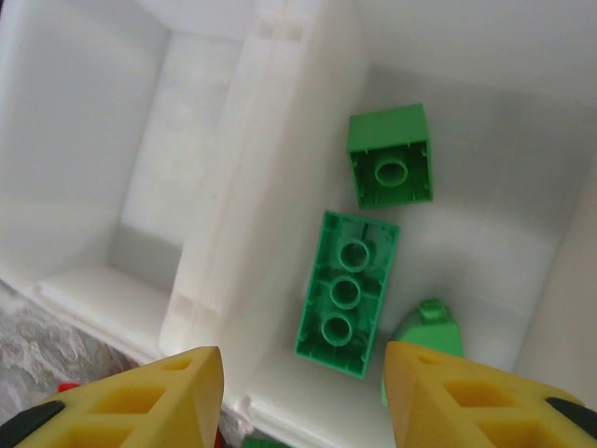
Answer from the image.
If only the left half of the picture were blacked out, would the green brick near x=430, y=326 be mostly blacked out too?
no
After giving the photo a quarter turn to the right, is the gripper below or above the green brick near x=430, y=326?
above
